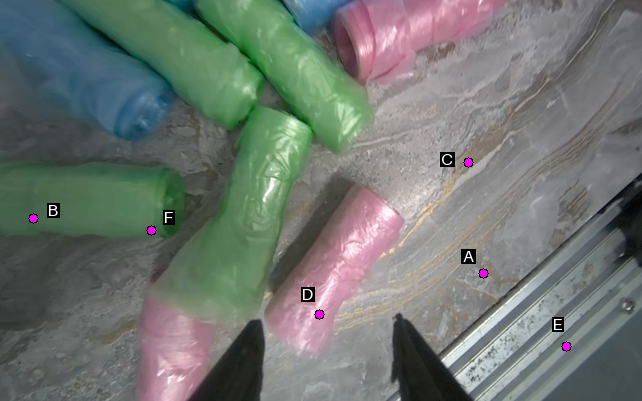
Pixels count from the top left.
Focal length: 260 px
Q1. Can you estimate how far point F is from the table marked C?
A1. 210 mm

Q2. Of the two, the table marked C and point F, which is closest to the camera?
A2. Point F

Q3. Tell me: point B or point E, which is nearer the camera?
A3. Point B

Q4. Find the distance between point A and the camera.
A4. 202 mm

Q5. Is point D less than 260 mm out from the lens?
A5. Yes

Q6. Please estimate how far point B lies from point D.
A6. 155 mm

